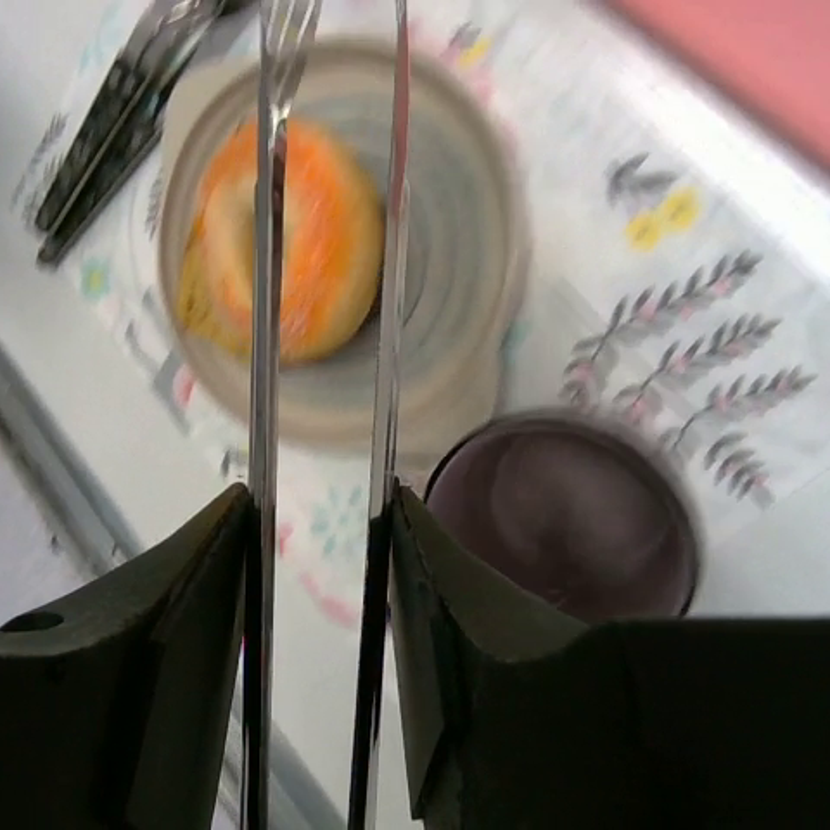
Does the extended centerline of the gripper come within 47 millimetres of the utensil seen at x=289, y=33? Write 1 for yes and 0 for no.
1

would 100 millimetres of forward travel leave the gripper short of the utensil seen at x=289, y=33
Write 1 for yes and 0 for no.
1

